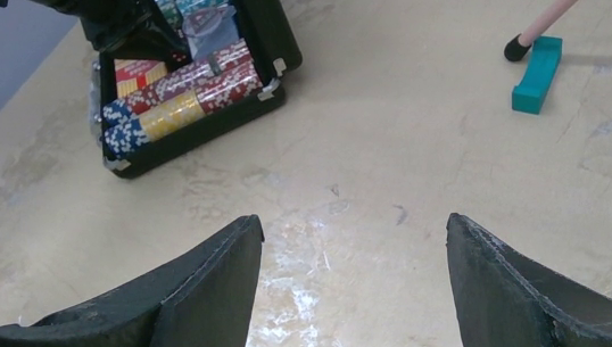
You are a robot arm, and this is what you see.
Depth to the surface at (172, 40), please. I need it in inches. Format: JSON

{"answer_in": 22.7}

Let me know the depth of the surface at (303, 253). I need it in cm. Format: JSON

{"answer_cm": 43.8}

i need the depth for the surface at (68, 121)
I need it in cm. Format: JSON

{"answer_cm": 67.6}

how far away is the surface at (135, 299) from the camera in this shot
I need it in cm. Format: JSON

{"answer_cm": 8.6}

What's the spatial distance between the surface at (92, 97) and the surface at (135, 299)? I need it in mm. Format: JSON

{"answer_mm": 633}

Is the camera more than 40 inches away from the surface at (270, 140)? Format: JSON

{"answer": false}

